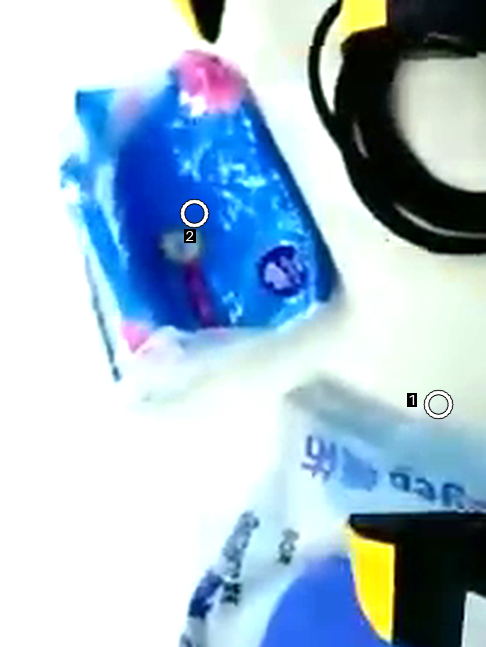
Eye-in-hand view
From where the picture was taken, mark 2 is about 0.203 m away.
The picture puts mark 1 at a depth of 0.160 m.
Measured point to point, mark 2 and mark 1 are 0.118 m apart.
